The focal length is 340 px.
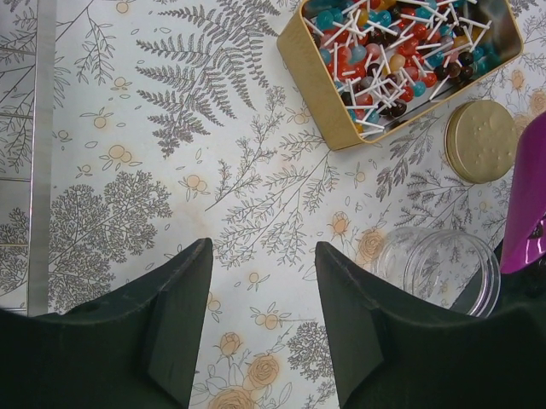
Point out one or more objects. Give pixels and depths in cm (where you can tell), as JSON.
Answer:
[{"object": "tin", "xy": [401, 60], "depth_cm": 29.5}, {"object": "clear jar", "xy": [439, 268]}]

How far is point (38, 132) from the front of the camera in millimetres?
182

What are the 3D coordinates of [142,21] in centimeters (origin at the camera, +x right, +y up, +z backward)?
(-9.4, 14.2, -25.2)

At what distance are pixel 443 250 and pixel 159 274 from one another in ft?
1.034

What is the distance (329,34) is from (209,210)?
176 mm

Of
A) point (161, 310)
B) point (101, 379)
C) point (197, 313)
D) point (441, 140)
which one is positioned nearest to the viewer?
point (101, 379)

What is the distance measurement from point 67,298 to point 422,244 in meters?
0.311

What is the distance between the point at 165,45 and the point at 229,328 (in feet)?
0.759

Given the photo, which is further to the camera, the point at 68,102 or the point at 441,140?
the point at 441,140

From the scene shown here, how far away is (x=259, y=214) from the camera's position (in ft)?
0.921

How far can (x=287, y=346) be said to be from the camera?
0.952 feet

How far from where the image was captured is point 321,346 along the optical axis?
0.299m

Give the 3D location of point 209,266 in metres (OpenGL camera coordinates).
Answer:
(-0.025, -0.025, -0.145)

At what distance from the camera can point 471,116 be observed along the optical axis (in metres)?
0.326

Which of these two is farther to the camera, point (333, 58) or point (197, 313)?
point (333, 58)

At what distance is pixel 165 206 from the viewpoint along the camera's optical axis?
26.0 cm

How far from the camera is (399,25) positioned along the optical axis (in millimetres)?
304

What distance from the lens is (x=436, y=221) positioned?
0.331 m
